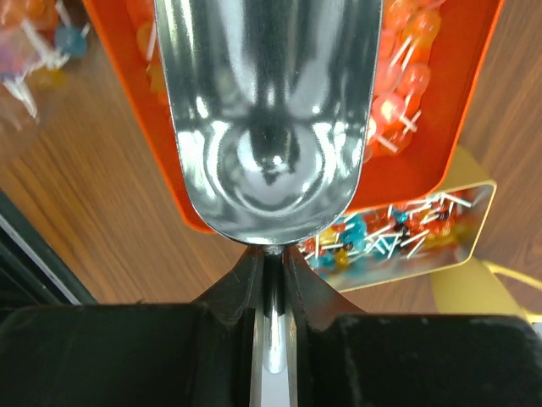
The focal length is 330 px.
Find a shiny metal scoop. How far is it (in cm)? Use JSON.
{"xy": [269, 78], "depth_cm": 8.9}
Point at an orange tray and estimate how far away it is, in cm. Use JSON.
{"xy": [409, 175], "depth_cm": 25.1}
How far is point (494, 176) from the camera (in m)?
0.317
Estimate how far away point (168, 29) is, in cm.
8.2
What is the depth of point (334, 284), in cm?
35.1
